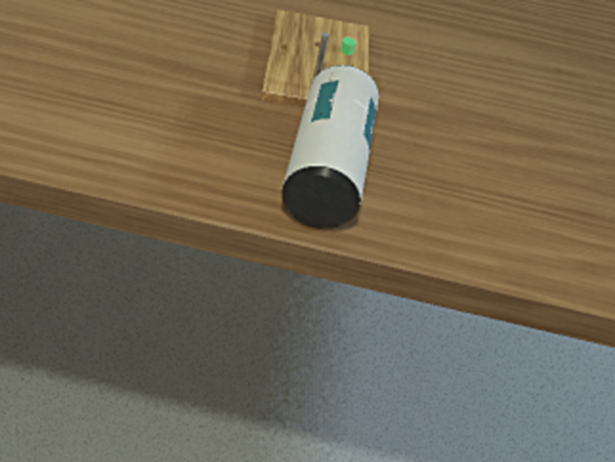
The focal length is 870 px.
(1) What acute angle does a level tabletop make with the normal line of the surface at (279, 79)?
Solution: 90 degrees
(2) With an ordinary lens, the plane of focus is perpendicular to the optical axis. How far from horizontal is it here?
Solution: 47 degrees
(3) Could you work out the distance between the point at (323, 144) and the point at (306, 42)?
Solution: 20 centimetres
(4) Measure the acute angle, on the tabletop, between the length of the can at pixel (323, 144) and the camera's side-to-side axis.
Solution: 81 degrees
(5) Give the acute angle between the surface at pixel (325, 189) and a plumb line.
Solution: 0 degrees
